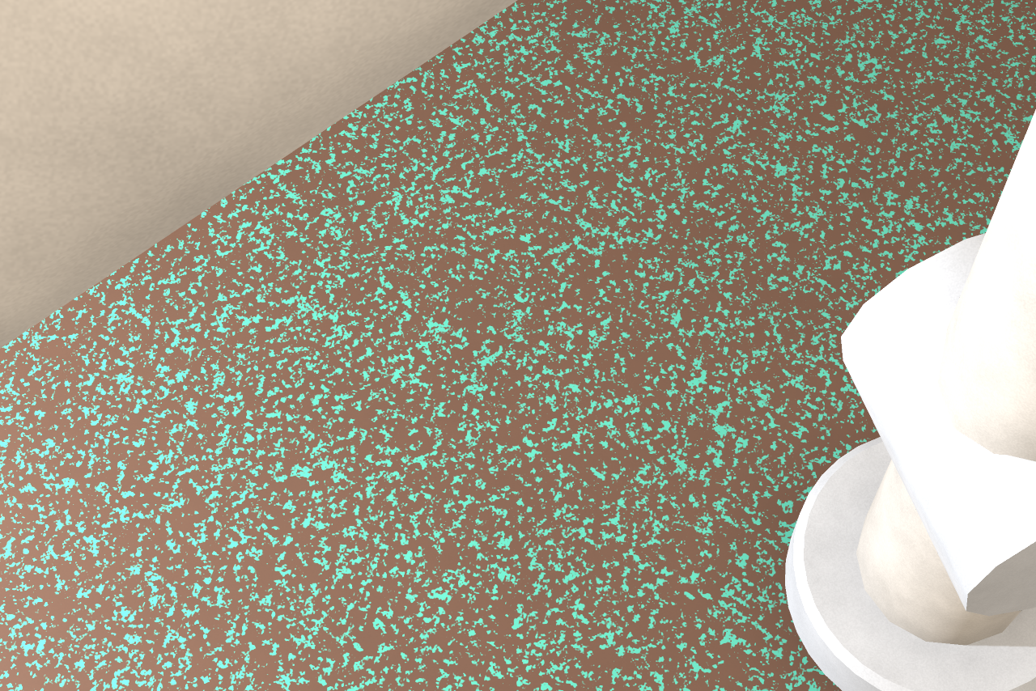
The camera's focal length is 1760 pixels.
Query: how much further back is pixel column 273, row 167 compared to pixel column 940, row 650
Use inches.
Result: 6.3 inches.
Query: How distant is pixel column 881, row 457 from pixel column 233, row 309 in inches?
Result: 12.7 inches.
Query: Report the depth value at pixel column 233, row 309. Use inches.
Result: 34.3 inches.
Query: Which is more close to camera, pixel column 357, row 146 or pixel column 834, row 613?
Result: Pixel column 834, row 613.
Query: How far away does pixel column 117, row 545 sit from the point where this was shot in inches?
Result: 32.0 inches.
